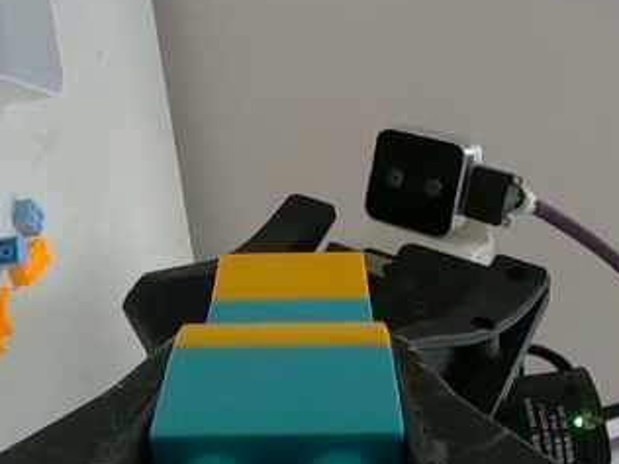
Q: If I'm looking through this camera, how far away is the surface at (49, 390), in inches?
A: Approximately 17.6 inches.
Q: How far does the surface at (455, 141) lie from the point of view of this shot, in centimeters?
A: 32.4 centimeters from the camera.
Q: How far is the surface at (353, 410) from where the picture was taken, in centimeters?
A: 10.0 centimeters, roughly.
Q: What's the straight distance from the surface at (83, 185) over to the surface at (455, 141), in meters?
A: Roughly 0.313 meters in a straight line.
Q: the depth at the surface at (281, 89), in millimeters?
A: The surface at (281, 89) sits about 821 millimeters away.
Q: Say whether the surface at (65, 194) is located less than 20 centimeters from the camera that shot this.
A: Nope.
